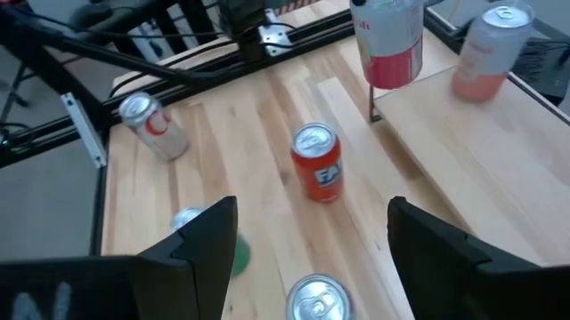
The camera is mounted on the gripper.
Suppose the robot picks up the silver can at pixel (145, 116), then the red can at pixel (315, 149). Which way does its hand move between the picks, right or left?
Right.
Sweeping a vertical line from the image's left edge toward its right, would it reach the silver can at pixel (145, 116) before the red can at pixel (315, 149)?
Yes.
